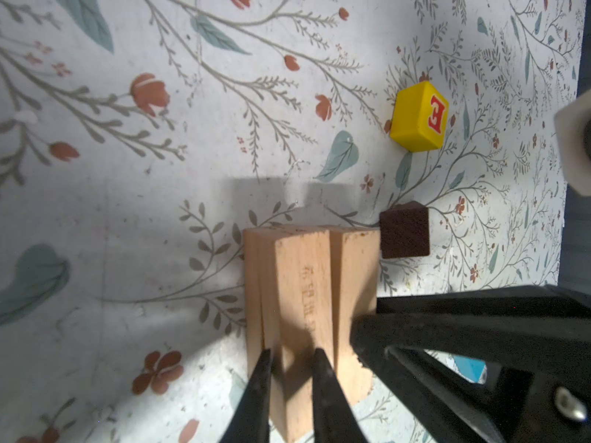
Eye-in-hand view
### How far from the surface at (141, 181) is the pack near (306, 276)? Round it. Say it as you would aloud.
seven centimetres

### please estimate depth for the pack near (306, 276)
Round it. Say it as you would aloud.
nine centimetres

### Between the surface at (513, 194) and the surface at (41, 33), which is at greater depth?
the surface at (513, 194)

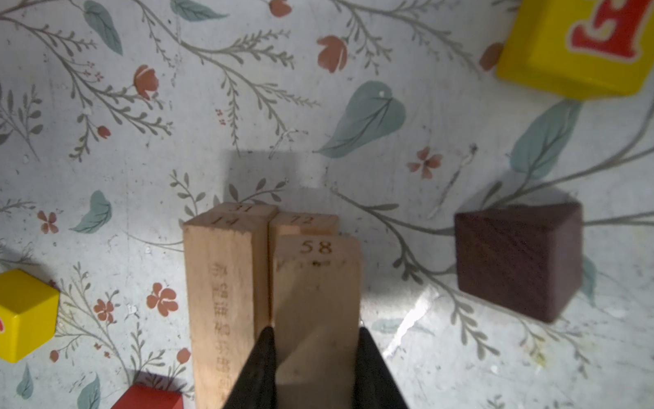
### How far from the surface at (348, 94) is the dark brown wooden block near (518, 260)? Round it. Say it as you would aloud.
eight centimetres

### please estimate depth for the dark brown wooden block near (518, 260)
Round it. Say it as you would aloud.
nine centimetres

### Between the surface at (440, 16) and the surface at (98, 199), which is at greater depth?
the surface at (98, 199)

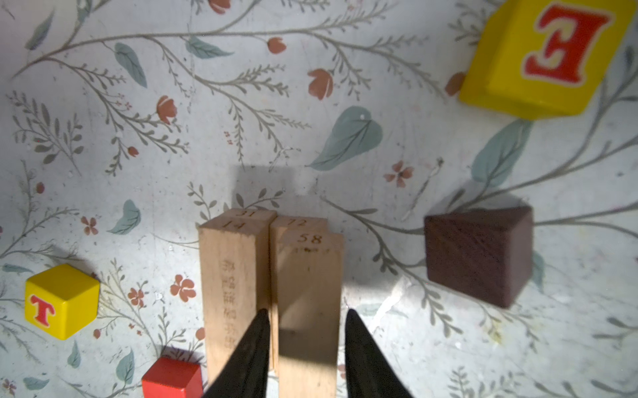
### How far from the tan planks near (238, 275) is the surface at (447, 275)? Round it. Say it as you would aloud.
nine centimetres

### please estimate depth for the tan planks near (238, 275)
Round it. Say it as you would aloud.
nine centimetres

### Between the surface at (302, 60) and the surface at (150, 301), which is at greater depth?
the surface at (150, 301)

